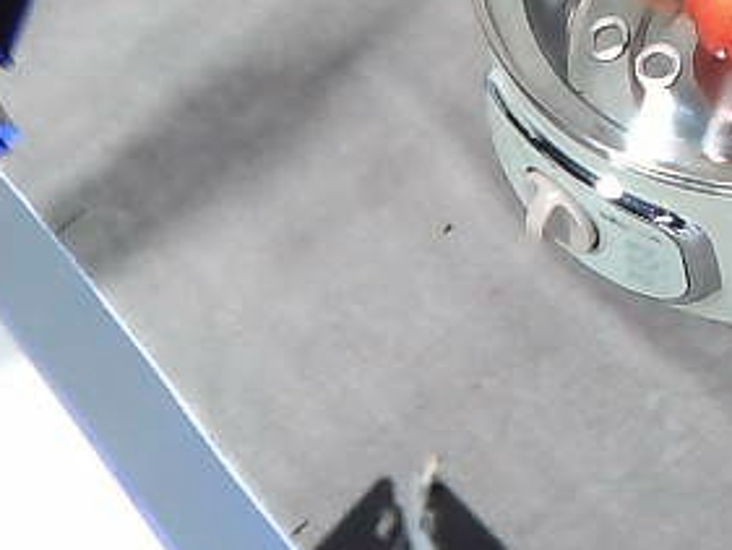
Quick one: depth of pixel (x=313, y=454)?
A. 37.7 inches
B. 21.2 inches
B
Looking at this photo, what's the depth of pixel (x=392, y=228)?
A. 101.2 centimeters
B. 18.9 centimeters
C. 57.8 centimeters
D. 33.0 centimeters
C
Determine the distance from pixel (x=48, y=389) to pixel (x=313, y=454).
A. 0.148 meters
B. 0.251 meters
A
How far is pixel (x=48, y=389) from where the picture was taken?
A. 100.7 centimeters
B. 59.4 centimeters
B
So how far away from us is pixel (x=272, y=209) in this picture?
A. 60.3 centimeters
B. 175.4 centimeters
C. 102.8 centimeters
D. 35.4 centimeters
A
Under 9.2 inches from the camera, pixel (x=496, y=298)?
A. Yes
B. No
B
